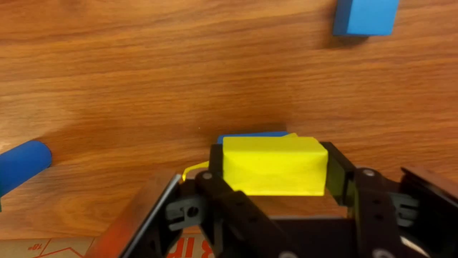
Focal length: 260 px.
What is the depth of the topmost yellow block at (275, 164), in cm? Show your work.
True size ≈ 3.7 cm
Opposite edges: (275, 137), (275, 195)
Apparent size = 195 - 137 = 58 px
Depth = focal length * true size / apparent size = 260 * 3.7 / 58 = 16.6 cm
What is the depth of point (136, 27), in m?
0.212
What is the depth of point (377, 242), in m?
0.074
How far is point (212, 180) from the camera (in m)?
0.118
